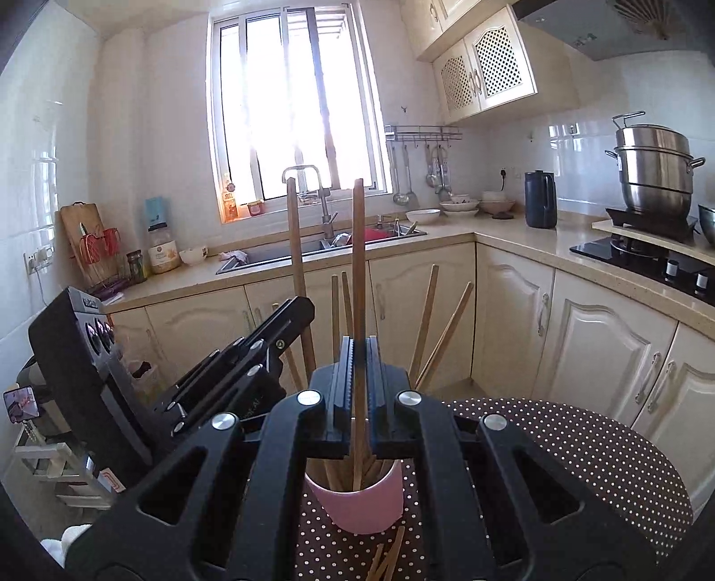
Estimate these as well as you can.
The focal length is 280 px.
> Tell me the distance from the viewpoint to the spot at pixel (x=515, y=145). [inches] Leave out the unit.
50.9
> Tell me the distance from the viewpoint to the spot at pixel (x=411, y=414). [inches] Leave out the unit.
2.9
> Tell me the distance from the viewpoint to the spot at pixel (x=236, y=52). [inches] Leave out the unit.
45.4
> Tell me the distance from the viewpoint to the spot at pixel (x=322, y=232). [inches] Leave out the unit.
56.1
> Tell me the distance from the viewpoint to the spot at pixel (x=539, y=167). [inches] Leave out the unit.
46.0
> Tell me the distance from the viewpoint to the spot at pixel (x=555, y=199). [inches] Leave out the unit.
34.3
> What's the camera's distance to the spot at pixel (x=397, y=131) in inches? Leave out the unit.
55.1
